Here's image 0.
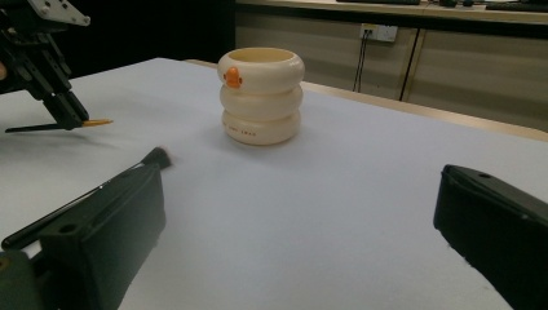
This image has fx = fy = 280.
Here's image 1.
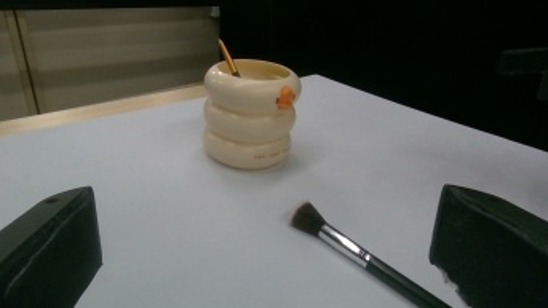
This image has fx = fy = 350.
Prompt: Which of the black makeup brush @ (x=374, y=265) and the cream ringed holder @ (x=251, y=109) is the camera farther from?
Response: The cream ringed holder.

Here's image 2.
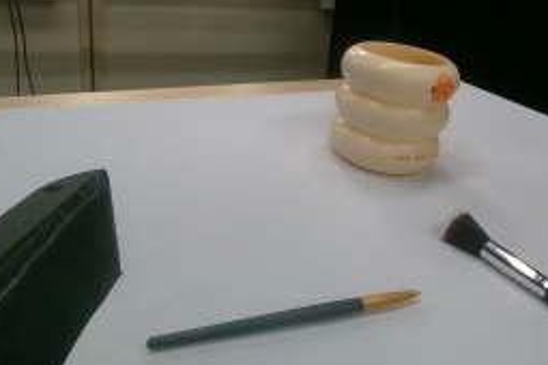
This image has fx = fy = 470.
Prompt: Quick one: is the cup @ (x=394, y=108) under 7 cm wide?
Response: No.

